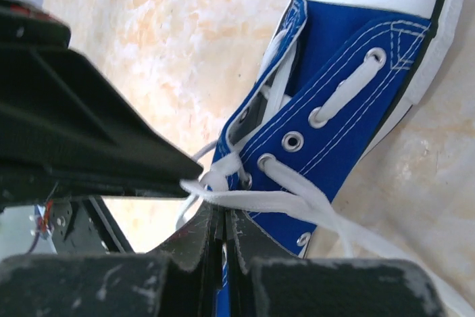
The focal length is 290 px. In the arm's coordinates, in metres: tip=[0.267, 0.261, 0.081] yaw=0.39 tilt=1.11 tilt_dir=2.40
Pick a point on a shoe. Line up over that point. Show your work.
Shoe: pixel (359, 44)
Going straight down, the gripper lands at: (224, 197)
Offset right in the picture ≈ 0.065 m
Offset up in the picture ≈ 0.065 m
Picture right, in the arm's axes = (cos(yaw), sin(yaw)) = (cos(0.39), sin(0.39)) = (0.925, 0.380)
Picture up, in the arm's axes = (-sin(yaw), cos(yaw)) = (-0.380, 0.925)
Move = offset right · picture right + offset up · picture up = 0.065 · (0.925, 0.380) + 0.065 · (-0.380, 0.925) = (0.035, 0.085) m
New position = tip + move = (0.267, 0.261) + (0.035, 0.085) = (0.302, 0.346) m
Distance to move = √(0.035² + 0.085²) = 0.092 m
Already lined up (within 0.02 m)? 0.092 ≥ 0.02, so no
